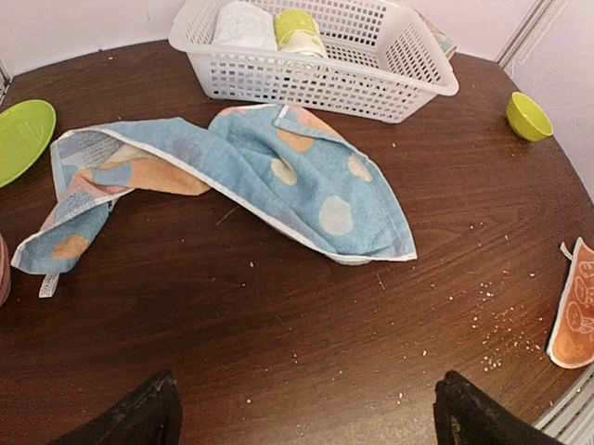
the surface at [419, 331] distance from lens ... 29.5cm
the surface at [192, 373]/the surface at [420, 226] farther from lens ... the surface at [420, 226]
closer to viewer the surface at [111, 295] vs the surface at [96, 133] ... the surface at [111, 295]
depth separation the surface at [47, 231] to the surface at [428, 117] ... 23.8cm
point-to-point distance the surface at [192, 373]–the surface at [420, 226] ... 28.9cm
